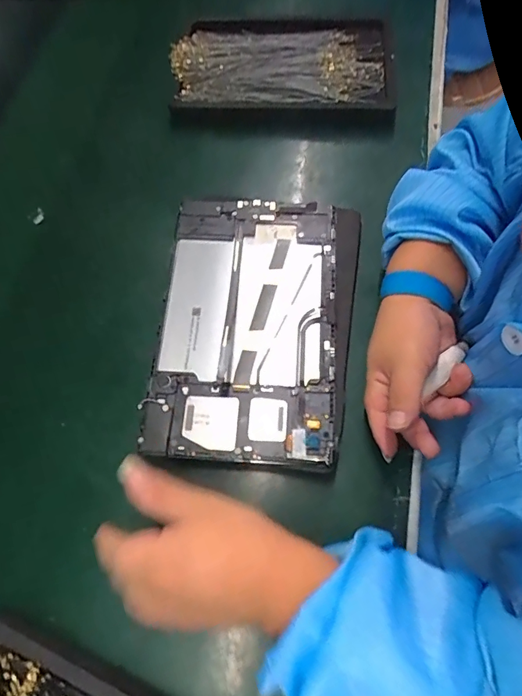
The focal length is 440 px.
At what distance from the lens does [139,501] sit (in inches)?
10.68

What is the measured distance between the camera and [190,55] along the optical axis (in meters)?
0.484

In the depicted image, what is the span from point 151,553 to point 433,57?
57.4cm

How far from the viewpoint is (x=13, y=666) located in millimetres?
300

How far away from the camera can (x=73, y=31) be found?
61.4 cm

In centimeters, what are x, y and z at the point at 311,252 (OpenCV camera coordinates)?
(4.5, -8.6, 39.8)

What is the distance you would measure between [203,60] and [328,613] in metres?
0.524

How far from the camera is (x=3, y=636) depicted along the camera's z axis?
0.304m

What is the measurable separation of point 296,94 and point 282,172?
0.078 m

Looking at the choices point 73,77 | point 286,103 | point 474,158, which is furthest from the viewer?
point 73,77

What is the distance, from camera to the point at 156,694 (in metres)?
0.293

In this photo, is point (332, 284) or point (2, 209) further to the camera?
point (2, 209)

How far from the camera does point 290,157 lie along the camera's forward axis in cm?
48.9

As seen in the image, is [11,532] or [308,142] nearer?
[11,532]

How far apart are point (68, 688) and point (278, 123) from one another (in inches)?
20.19

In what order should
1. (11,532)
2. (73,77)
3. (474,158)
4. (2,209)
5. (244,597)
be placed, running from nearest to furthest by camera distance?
(244,597)
(474,158)
(11,532)
(2,209)
(73,77)

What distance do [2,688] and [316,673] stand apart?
0.227 metres

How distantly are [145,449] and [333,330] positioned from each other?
17.9cm

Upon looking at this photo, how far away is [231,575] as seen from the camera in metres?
0.244

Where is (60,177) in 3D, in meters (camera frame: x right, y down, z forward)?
(-0.257, -0.218, 0.571)

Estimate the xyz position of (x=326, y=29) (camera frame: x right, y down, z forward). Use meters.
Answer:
(0.073, -0.354, 0.495)

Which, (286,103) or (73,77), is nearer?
(286,103)

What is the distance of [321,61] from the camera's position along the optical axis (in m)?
0.478
